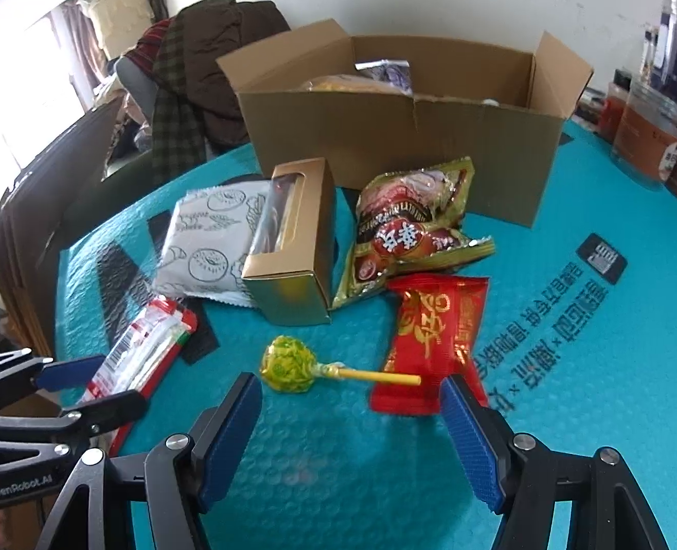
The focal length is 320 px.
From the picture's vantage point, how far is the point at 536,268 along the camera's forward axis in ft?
0.565

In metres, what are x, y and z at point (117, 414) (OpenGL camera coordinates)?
(-0.115, -0.069, -0.122)

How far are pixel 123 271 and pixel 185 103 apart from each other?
22.07 inches

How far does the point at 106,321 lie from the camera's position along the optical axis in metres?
0.195

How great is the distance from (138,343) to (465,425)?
183 mm

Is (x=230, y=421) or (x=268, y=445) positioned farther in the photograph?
(x=268, y=445)

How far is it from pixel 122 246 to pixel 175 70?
0.554 metres

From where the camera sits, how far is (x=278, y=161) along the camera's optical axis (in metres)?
0.251

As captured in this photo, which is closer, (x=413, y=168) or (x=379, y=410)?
(x=379, y=410)

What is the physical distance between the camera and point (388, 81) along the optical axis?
11.32 inches

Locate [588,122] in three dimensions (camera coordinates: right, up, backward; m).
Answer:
(0.356, 0.229, -0.311)

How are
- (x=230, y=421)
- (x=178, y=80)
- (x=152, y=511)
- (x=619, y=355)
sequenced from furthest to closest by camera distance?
(x=178, y=80), (x=619, y=355), (x=230, y=421), (x=152, y=511)

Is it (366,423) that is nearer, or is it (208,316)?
(366,423)

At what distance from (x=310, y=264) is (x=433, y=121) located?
0.110 m

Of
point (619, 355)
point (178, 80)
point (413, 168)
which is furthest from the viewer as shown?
point (178, 80)

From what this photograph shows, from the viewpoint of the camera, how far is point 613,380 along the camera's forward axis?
0.118 meters

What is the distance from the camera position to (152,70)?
0.533 m

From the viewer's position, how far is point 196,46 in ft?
1.765

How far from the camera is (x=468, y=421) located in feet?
0.262

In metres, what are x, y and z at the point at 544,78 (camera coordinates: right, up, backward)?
(0.184, 0.184, -0.203)

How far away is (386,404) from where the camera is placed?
0.435ft

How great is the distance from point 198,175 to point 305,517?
312mm

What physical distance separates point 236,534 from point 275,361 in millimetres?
89
